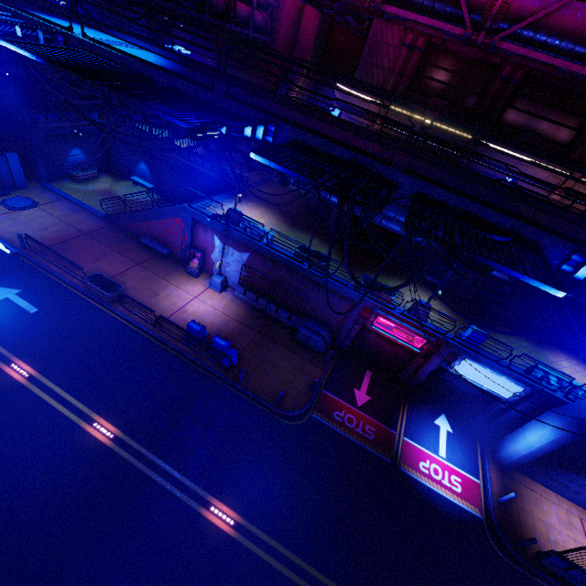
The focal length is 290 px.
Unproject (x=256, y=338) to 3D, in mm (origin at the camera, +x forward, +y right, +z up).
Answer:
(18594, -2295, -2876)

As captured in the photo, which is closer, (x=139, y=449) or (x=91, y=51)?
(x=91, y=51)

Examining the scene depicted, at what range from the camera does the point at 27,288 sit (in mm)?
16984

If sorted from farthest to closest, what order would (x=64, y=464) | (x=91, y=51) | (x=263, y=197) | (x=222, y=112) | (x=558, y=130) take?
(x=263, y=197), (x=558, y=130), (x=64, y=464), (x=91, y=51), (x=222, y=112)

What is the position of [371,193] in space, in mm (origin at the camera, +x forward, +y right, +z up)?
(7648, 2044, 2593)

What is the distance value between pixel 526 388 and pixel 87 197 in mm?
33809

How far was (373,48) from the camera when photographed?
16672 mm

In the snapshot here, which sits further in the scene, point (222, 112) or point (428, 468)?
point (428, 468)

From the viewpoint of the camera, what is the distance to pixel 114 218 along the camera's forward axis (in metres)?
22.8

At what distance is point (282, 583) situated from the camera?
10648 millimetres

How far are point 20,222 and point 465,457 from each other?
32429 millimetres

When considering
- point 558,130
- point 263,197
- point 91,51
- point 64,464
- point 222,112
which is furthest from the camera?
point 263,197

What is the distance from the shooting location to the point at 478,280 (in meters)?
19.6

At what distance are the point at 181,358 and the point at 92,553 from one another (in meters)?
8.25

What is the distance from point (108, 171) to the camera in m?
29.2

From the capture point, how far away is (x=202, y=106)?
7867 mm

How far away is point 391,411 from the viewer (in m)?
17.5

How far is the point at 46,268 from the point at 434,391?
2591cm

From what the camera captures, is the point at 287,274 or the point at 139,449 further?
the point at 287,274

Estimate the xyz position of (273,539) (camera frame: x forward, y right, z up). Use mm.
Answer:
(11508, -773, -9692)

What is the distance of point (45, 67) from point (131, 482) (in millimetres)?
17413

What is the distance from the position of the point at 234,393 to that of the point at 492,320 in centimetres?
1731

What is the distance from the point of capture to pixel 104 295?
17.2 m
